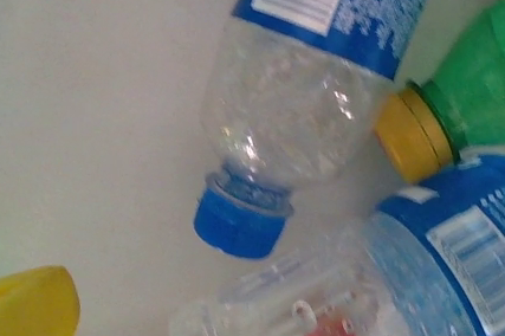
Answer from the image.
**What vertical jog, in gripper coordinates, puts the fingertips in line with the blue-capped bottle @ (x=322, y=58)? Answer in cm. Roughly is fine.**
3 up

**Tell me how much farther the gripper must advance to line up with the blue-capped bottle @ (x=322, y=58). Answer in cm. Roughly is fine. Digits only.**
5

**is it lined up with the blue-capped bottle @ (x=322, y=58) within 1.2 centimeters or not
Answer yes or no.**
no

